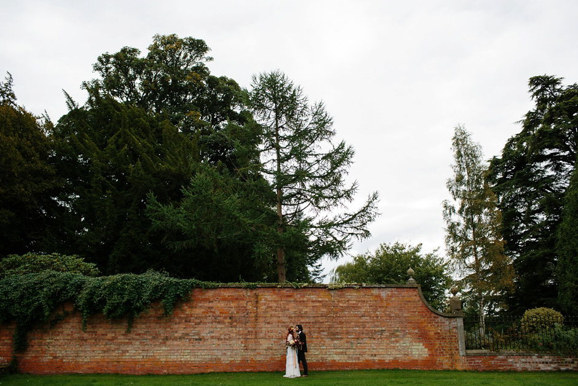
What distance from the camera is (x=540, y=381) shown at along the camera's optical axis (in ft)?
31.0

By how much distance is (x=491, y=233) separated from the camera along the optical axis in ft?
61.8

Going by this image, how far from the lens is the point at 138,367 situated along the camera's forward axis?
10.3m

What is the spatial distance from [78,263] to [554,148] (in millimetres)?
23584

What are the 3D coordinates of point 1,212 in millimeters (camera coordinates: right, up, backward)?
(-10246, -689, -14157)

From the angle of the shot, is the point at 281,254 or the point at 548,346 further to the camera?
the point at 281,254

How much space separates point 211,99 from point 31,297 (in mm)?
19889

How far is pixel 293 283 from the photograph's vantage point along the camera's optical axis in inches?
438

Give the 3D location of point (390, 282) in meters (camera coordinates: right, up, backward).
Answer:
(6.96, -6.14, -27.23)

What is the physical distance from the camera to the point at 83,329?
1037 centimetres

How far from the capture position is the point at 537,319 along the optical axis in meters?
12.0

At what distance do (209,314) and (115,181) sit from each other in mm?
9582

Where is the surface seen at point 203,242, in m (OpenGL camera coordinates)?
(-3.18, -1.83, -14.69)

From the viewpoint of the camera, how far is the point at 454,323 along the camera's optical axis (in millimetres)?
10941

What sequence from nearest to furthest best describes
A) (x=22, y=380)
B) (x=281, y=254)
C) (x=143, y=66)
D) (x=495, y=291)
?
1. (x=22, y=380)
2. (x=281, y=254)
3. (x=495, y=291)
4. (x=143, y=66)

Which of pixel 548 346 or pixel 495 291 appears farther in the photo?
pixel 495 291

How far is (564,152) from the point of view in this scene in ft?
71.3

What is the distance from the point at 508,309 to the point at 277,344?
1682 centimetres

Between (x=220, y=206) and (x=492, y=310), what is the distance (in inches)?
644

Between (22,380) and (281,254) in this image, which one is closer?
(22,380)

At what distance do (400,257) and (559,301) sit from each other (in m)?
11.1

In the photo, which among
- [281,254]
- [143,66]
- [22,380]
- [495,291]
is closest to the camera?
[22,380]

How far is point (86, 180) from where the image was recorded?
57.9 ft
